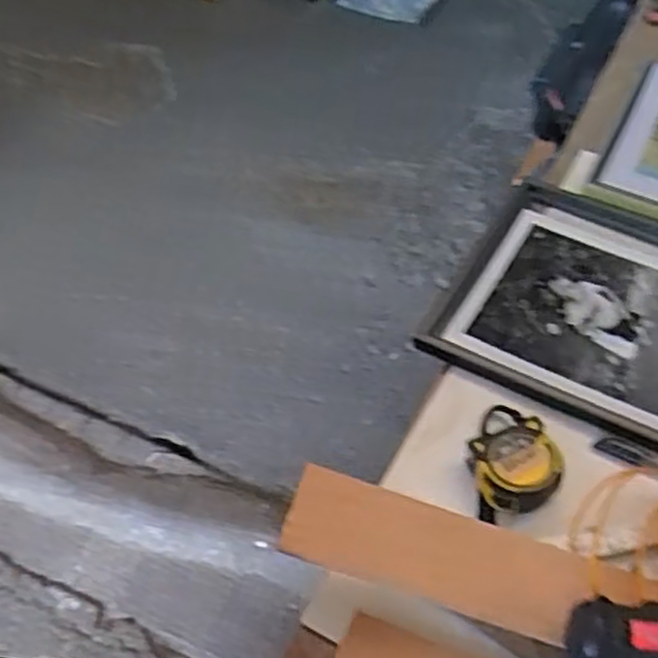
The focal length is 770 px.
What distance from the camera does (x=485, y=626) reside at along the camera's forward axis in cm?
54.6

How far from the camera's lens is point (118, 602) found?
137.4cm

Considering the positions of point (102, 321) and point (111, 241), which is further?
point (111, 241)

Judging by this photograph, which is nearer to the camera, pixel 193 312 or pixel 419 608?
pixel 419 608

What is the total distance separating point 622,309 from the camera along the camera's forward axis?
0.724 meters

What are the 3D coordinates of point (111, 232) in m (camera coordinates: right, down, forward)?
(-0.549, -0.247, 2.063)

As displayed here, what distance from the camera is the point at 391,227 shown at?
1.894 metres

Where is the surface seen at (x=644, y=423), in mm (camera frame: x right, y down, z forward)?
(271, 81, 634)

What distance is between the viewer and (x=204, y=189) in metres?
2.097

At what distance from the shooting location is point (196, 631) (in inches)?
53.16

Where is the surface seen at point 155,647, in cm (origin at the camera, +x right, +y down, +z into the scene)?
(-29.1, 54.2, 134.0)

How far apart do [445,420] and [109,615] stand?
3.091 ft

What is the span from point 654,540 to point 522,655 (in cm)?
14.2

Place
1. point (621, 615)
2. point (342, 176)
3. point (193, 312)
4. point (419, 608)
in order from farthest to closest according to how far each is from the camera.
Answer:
point (342, 176) > point (193, 312) > point (419, 608) > point (621, 615)

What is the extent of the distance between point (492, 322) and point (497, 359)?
4.5 centimetres

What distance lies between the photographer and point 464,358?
69.8 cm

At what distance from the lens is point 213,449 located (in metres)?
1.565

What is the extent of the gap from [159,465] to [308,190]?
0.835 meters

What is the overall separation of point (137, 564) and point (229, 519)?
0.591ft

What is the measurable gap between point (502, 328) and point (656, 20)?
655 mm

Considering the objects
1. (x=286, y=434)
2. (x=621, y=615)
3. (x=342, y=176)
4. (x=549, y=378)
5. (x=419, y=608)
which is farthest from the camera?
(x=342, y=176)

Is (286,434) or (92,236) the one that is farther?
(92,236)

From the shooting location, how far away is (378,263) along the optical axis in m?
1.825
